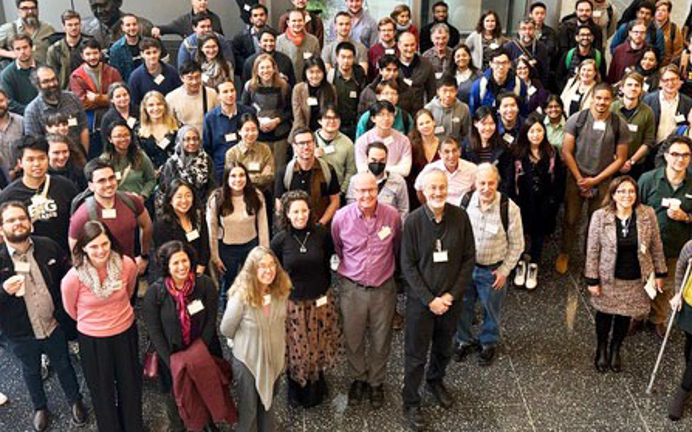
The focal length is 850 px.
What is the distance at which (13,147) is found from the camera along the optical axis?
6262 mm

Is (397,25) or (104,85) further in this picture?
(397,25)

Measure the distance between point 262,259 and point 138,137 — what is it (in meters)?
2.74

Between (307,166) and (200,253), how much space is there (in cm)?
103

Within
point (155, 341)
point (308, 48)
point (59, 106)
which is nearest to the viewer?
point (155, 341)

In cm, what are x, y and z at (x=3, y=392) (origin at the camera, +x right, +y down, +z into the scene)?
(-246, 127, 600)

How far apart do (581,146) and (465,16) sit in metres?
4.81

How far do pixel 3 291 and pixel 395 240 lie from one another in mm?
2472

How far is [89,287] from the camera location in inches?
195

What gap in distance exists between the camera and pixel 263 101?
7.45m

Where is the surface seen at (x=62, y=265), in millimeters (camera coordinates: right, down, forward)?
(-1839, 321, 5435)

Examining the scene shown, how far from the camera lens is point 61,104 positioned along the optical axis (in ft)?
23.6

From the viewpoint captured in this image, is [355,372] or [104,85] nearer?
[355,372]

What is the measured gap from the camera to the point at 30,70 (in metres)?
8.04

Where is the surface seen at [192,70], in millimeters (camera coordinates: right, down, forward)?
(-1319, -1252, 7253)

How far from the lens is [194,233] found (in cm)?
585

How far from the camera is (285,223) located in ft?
17.8

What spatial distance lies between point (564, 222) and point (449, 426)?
104 inches

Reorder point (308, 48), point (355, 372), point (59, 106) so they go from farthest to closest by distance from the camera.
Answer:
point (308, 48)
point (59, 106)
point (355, 372)

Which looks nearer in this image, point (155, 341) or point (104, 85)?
point (155, 341)

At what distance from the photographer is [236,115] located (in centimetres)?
705

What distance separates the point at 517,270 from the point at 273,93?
264 cm

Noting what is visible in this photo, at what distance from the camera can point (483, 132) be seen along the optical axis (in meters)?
6.73
